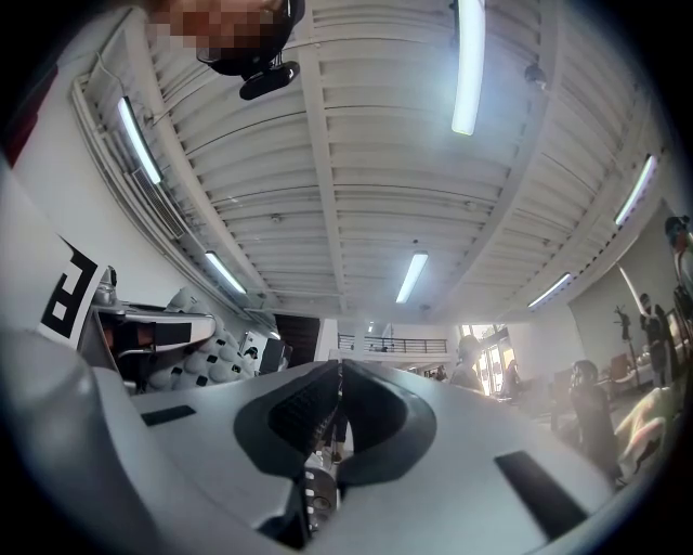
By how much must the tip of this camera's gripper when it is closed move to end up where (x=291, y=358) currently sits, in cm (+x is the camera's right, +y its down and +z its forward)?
(-140.1, 203.9, 405.2)

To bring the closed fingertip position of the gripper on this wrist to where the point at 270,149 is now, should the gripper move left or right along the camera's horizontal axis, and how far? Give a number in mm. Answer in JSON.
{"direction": "left", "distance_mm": 702}

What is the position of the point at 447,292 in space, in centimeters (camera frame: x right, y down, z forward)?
(179.5, 17.0, 252.2)

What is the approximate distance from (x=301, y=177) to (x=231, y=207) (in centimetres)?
111.9

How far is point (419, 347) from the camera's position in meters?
5.07

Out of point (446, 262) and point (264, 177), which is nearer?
point (264, 177)

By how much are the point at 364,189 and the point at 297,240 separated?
1.17 metres

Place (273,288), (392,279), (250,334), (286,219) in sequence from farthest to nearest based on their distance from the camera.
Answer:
(250,334) > (273,288) > (392,279) > (286,219)

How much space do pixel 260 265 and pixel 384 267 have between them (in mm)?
2185

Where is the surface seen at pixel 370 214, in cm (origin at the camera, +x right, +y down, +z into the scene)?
(31.9, -78.3, 178.1)

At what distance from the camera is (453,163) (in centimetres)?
116.8

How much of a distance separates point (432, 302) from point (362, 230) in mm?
2228

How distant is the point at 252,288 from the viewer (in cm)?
313.4

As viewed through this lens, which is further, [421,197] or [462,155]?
[421,197]

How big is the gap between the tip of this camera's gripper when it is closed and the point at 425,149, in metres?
1.78

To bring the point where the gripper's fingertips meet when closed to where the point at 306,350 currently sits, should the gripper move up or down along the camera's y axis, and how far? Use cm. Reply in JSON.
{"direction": "down", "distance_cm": 181.5}

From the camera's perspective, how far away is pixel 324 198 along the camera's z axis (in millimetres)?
1531

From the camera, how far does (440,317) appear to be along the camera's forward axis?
341.4 cm

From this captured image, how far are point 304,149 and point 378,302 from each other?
2.96 meters

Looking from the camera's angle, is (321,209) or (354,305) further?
(354,305)

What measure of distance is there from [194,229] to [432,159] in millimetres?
3528

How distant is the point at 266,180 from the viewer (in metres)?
1.53

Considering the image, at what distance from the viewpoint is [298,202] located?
174.4 centimetres

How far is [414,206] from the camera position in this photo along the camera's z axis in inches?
63.80

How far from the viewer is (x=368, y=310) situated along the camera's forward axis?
3.71 m

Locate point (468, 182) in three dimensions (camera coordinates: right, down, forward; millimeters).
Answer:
(1275, -1014, 1271)

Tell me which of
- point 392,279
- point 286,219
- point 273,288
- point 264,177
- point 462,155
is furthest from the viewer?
point 273,288
